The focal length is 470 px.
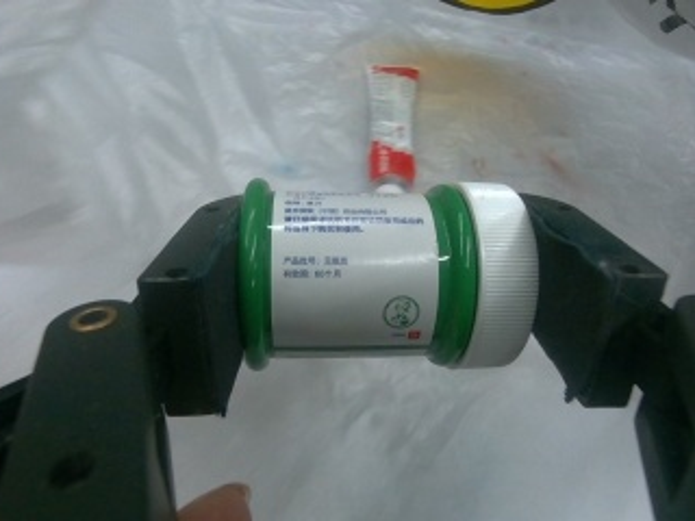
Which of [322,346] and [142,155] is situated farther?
[142,155]

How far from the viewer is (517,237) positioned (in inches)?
3.68

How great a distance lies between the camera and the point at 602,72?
0.32 meters

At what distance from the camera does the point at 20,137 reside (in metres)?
0.24

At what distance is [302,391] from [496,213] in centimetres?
11.2

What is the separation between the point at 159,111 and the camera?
0.26 meters

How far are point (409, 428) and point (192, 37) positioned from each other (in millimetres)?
261

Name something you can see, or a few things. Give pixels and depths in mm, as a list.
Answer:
- white cap [500,274]: 92 mm
- bottle [352,274]: 88 mm

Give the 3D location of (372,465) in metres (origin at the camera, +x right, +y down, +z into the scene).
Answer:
(0.009, 0.072, 0.165)

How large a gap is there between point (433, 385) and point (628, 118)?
0.23 metres

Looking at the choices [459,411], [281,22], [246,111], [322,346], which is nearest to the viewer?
[322,346]

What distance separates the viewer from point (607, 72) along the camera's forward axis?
1.039ft

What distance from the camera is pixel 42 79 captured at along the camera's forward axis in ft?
0.88

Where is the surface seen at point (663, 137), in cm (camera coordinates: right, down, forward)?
(19.6, -7.6, 28.4)

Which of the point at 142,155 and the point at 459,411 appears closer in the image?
the point at 459,411

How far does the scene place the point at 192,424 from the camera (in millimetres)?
168

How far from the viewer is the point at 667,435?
0.216 ft
